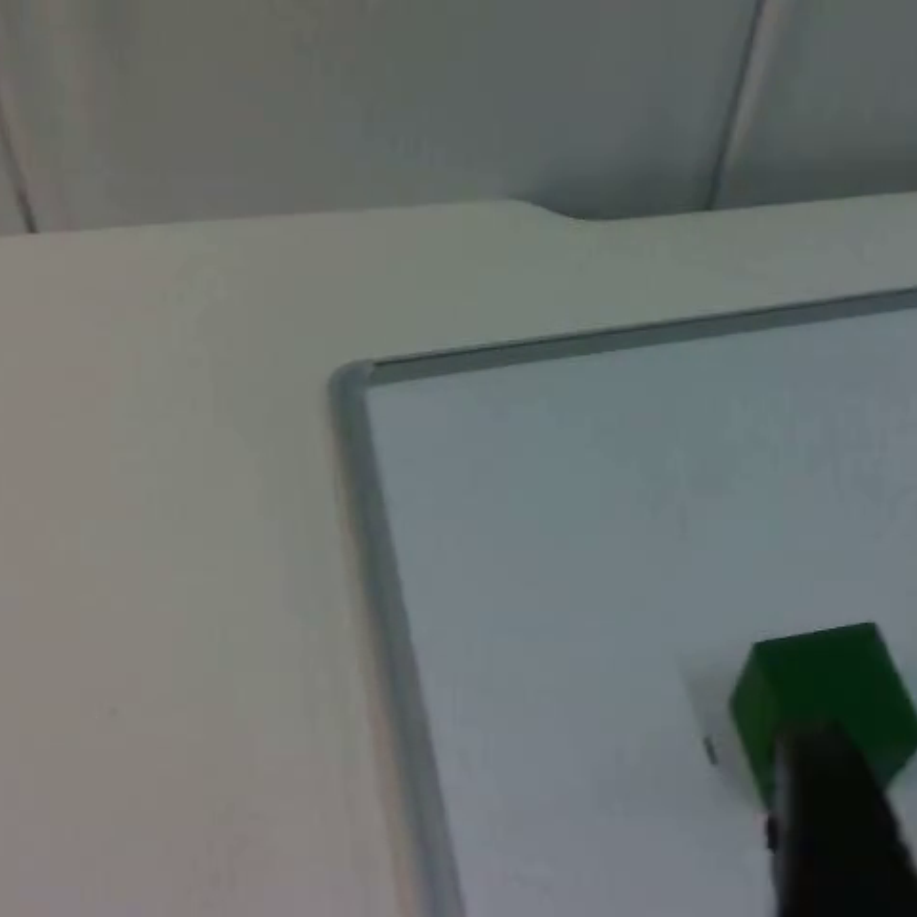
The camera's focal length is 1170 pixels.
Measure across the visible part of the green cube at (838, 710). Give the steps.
Physical size ≈ 7.0 cm
Edges: (735, 729), (910, 698)
Size in the image = √((910 - 735)² + (729 - 698)²) = 178 px
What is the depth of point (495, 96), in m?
0.643
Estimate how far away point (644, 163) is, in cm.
71.1
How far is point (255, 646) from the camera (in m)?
0.477
